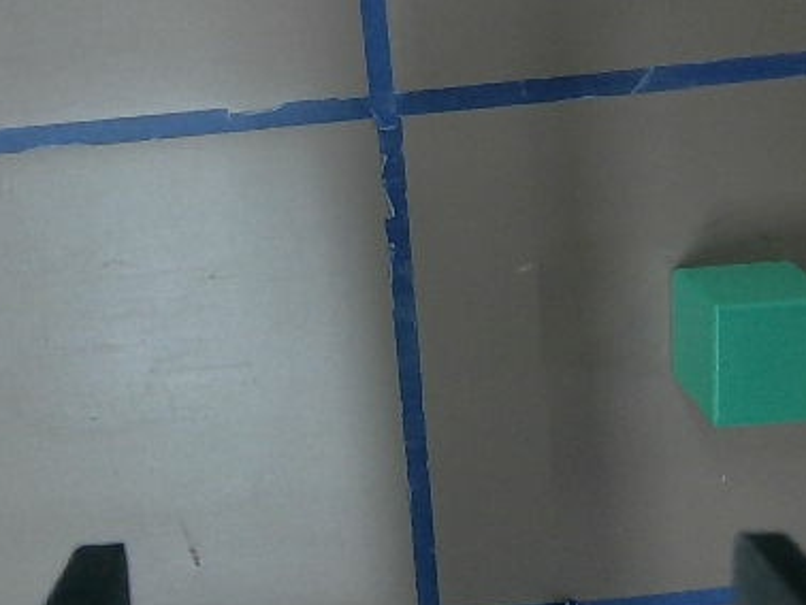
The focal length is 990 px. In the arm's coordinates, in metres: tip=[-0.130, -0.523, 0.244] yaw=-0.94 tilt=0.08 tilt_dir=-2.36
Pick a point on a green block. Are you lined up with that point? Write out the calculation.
Green block: at (755, 324)
Where the gripper would land: (373, 229)
Gap right in the image ≈ 0.139 m
Gap up in the image ≈ -0.030 m
Image right, in the arm's axes = (cos(yaw), sin(yaw)) = (cos(-0.94), sin(-0.94)) = (0.590, -0.808)
Image up, in the arm's axes = (-sin(yaw), cos(yaw)) = (0.808, 0.590)
Move = gap right × image right + gap up × image up = 0.139 × (0.590, -0.808) + (-0.030) × (0.808, 0.590) = (0.058, -0.130) m
Target = tip + move = (-0.130, -0.523) + (0.058, -0.130) = (-0.072, -0.653) m
Distance to move = √(0.058² + (-0.130)²) = 0.142 m
Lined up (within 0.02 m)? 0.142 ≥ 0.02, so no
